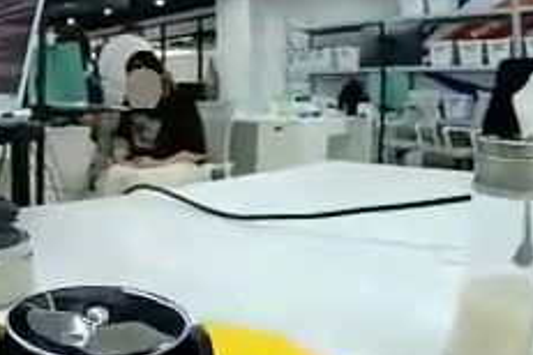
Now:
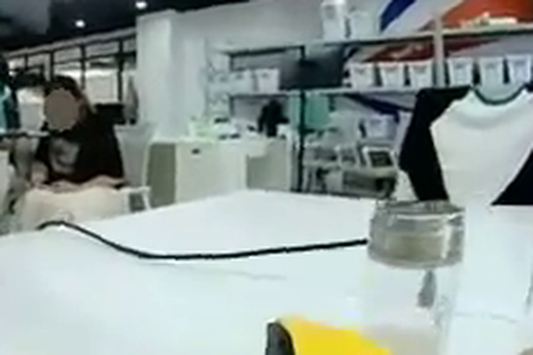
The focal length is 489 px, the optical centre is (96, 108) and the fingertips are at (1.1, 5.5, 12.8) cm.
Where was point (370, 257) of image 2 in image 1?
[475, 191]
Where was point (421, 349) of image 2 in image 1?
[528, 297]
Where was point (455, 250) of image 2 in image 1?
out of view
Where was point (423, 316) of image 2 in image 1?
[524, 270]
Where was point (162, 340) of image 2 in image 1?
[252, 294]
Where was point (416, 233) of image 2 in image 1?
[524, 160]
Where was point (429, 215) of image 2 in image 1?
out of view
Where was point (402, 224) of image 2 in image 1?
[509, 150]
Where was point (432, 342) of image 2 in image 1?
out of view
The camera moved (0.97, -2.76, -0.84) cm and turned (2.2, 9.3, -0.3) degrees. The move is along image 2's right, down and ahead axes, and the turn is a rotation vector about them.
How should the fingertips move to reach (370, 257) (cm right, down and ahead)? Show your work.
In image 1: (475, 191)
Lens distortion: too large to triangulate
Depth: about 21.2 cm
Right of the camera: about 13.9 cm
Down from the camera: about 7.6 cm
Offset = (right, down, depth) - fingertips = (13.9, 7.6, 21.2) - (1.1, 5.5, 12.8) = (12.8, 2.1, 8.4) cm
Is that point where the fingertips would close? no
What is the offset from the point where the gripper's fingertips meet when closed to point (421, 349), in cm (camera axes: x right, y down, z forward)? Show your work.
In image 1: (528, 297)
Lens distortion: too large to triangulate
Depth: about 17.9 cm
Right of the camera: about 16.0 cm
Down from the camera: about 11.9 cm
Offset = (right, down, depth) - fingertips = (16.0, 11.9, 17.9) - (1.1, 5.5, 12.8) = (14.9, 6.4, 5.1) cm
Is that point where the fingertips would close? no
